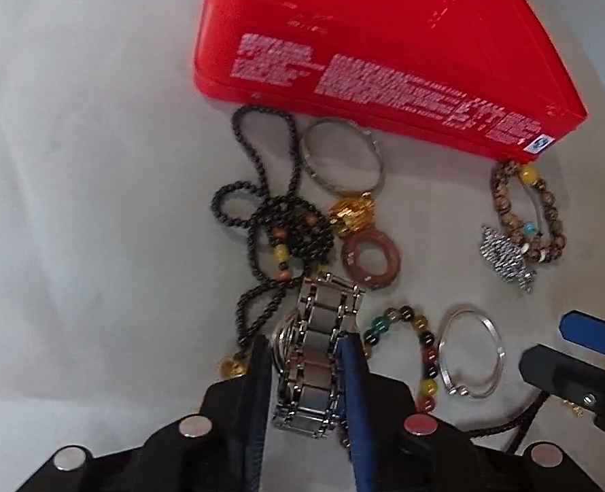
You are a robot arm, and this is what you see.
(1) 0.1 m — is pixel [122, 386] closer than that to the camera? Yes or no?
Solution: No
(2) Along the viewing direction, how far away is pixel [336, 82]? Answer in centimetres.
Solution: 19.6 cm
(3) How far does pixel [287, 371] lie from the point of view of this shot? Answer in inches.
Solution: 4.6 in
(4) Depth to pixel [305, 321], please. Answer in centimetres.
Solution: 12.8 cm
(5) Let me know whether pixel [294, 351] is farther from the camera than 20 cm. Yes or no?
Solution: No
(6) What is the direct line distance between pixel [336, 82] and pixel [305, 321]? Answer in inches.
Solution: 5.0 in
